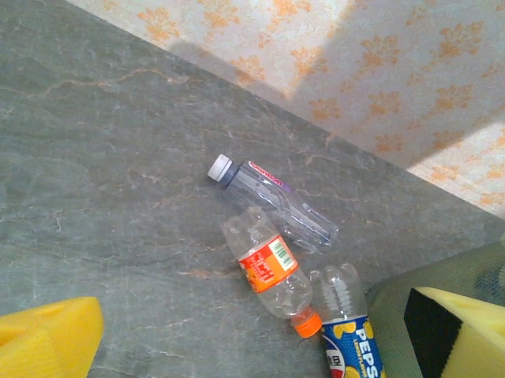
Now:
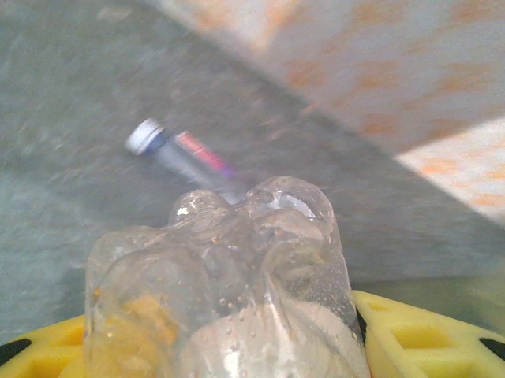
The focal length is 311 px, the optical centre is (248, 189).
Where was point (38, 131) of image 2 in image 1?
[139, 171]
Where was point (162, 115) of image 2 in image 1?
[224, 151]
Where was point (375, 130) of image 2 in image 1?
[387, 148]
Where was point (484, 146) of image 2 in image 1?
[481, 150]
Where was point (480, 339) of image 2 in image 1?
on the gripper
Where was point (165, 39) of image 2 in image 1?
[216, 94]
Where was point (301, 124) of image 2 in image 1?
[327, 149]
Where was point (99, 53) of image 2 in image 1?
[172, 109]
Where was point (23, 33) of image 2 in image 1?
[119, 100]
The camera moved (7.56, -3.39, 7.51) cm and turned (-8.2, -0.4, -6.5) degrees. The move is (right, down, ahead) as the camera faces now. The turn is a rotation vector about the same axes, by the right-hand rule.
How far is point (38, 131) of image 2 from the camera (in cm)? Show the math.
Match in image 1: (139, 171)
Lens distortion: small
Without the rotation = (139, 171) rotated by (8.2, 0.4, 6.5) degrees = (144, 113)
Shift in x = 144 − 38 = 106 px
Pixels from centre = 144 − 248 = -104 px
Depth = (focal length × move right − pixels from centre × move ahead) / shift = (311 × 7.56 − (-104) × 7.51) / 106 = (2351.16 − (-781.04)) / 106 = 3132.2 / 106 = 29.5 cm
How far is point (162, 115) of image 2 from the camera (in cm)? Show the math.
Match in image 1: (224, 151)
Lens distortion: small
Without the rotation = (224, 151) rotated by (8.2, 0.4, 6.5) degrees = (233, 102)
Shift in x = 233 − 162 = 71 px
Pixels from centre = 233 − 248 = -15 px
Depth = (focal length × move right − pixels from centre × move ahead) / shift = (311 × 7.56 − (-15) × 7.51) / 71 = (2351.16 − (-112.65)) / 71 = 2463.81 / 71 = 34.7 cm
